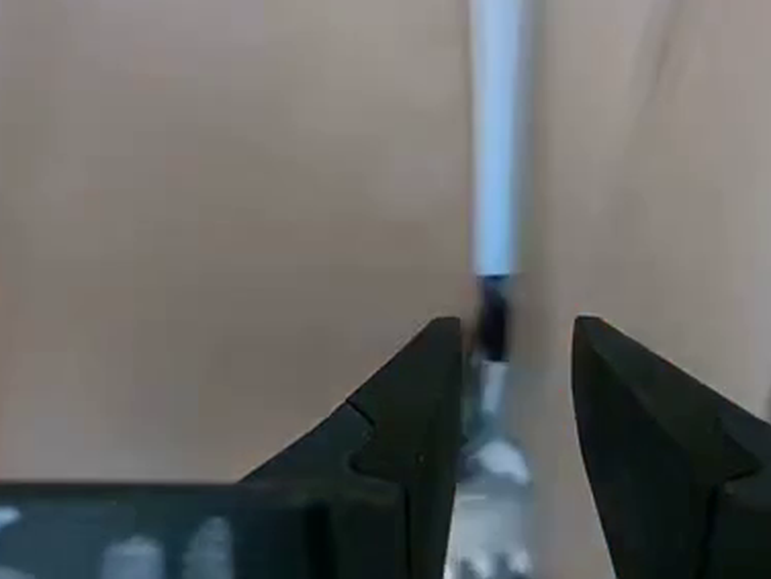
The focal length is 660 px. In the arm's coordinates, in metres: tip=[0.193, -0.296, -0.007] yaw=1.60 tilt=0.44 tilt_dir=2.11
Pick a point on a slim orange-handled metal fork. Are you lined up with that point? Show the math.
Slim orange-handled metal fork: at (495, 168)
Spot straight below the gripper: (498, 333)
Error right in the picture: about 0.000 m
Error up in the picture: about 0.029 m
Picture right, in the arm's axes = (cos(yaw), sin(yaw)) = (cos(1.60), sin(1.60)) = (-0.029, 1.000)
Picture up, in the arm's axes = (-sin(yaw), cos(yaw)) = (-1.000, -0.029)
Move = error right * picture right + error up * picture up = 0.000 * (-0.029, 1.000) + 0.029 * (-1.000, -0.029) = (-0.029, -0.001) m
New position = tip + move = (0.193, -0.296) + (-0.029, -0.001) = (0.164, -0.297) m
Distance to move = sqrt((-0.029)^2 + (-0.001)^2) = 0.029 m
Lined up (within 0.02 m)? 0.029 >= 0.02, so no
